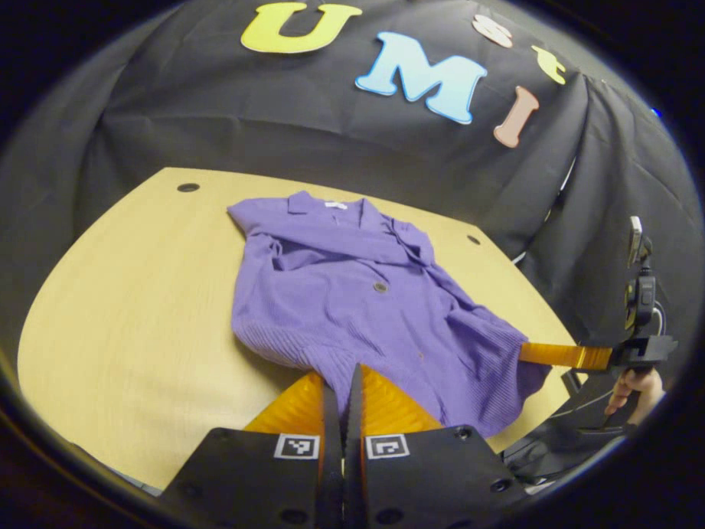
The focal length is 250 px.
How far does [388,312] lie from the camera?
34.0 centimetres

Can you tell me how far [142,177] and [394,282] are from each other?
0.961m

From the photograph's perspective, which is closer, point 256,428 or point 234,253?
point 256,428

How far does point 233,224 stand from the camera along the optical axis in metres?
0.426

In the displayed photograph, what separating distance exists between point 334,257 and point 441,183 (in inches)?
23.98

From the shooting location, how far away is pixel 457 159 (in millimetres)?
721

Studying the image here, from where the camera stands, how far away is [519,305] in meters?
0.512

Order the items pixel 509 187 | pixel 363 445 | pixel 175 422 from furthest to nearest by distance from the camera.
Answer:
pixel 509 187, pixel 175 422, pixel 363 445

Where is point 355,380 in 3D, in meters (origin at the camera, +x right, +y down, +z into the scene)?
(0.002, 0.073, 0.122)

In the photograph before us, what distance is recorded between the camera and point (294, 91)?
529 mm

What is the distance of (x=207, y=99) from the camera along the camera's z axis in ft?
1.596

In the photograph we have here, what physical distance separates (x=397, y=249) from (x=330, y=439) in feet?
1.326

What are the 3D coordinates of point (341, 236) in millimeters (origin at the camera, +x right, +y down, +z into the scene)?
(-18, -53, 413)

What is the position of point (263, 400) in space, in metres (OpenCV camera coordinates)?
(-0.086, 0.152, 0.194)

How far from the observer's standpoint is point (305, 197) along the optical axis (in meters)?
0.567

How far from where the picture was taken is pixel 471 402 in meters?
0.235

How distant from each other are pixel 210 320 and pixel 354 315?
0.597 ft

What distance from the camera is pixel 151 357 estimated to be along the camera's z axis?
0.586 feet

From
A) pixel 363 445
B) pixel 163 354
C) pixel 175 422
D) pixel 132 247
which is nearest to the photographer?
pixel 363 445

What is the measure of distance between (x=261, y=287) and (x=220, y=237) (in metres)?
0.168

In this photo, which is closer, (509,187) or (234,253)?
(234,253)

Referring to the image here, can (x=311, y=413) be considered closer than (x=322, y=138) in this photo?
Yes

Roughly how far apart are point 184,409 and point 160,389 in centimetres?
3.6
